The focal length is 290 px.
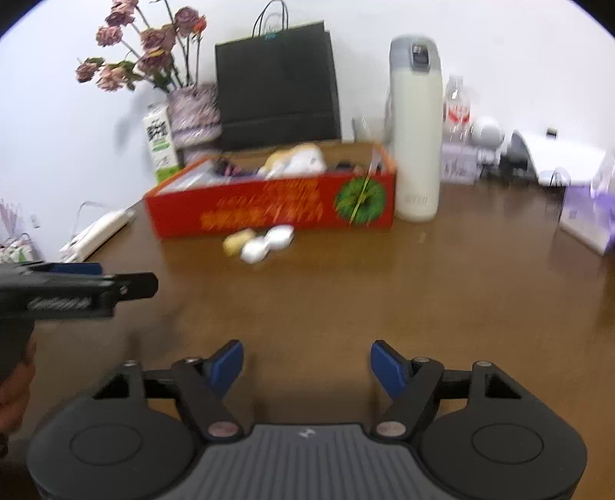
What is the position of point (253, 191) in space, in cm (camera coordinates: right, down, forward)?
(-6.2, -9.6, 30.8)

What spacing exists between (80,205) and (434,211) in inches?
48.48

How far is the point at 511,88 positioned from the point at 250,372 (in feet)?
2.539

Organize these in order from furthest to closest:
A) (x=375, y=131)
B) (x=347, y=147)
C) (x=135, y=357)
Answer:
(x=375, y=131), (x=347, y=147), (x=135, y=357)

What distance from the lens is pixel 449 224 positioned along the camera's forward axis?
0.323 meters

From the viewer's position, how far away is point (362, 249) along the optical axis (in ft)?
0.949

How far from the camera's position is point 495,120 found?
498 mm

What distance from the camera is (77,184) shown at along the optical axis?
80.5 cm

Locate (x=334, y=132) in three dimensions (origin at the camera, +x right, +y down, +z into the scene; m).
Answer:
(0.049, -0.283, 0.508)

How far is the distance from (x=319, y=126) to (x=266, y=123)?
11.1 centimetres

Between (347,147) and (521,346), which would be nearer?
(521,346)

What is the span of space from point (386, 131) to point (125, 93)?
76.4 centimetres

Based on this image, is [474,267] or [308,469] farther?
[474,267]

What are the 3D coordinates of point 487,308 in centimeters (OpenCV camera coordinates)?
(14.6, 2.6, 20.0)

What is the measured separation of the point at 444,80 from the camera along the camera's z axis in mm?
471

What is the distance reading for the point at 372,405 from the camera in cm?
15.1

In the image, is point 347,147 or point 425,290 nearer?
point 425,290

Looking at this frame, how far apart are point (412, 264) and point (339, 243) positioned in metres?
0.082

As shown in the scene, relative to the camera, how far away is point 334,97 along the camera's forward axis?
478mm

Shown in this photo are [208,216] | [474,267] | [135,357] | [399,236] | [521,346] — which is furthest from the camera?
[208,216]

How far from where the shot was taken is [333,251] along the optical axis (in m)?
0.291

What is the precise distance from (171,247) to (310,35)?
18.14 inches

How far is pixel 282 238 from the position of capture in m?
0.308
